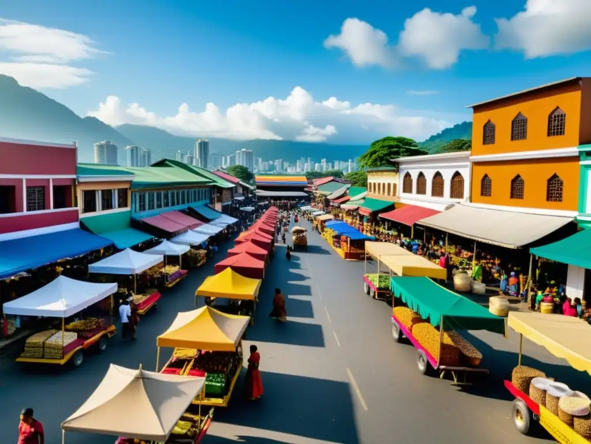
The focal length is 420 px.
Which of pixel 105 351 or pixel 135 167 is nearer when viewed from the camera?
pixel 105 351

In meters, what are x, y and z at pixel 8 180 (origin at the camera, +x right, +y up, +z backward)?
(-10.22, 1.47, -14.85)

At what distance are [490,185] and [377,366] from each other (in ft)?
52.9

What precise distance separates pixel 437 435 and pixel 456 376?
2599 mm

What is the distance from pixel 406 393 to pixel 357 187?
1867 inches

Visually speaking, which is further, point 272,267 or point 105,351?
point 272,267

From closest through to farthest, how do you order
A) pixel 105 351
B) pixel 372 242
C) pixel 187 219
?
pixel 105 351, pixel 372 242, pixel 187 219

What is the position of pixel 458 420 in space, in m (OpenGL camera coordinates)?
(3.43, -4.16, -8.77)

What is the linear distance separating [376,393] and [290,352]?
10.4 feet

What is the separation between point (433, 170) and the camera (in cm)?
3047

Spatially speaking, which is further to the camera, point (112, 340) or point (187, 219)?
point (187, 219)

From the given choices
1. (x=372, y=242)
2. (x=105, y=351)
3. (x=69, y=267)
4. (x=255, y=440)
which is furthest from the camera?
(x=372, y=242)

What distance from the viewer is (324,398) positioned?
9.62 metres

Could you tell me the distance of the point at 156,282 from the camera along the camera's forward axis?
1906 cm

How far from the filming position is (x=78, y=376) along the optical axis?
10375mm

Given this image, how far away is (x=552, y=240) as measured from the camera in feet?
56.5

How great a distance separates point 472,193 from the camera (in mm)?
25141

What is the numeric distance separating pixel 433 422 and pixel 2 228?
48.9ft

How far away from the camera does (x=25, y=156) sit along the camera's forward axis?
15594 mm

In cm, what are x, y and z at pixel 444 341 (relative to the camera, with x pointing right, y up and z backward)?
(373, -299, -1041)

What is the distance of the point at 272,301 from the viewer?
1755cm

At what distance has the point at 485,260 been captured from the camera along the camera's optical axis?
22.3 meters

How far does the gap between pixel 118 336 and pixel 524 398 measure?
11.3 m
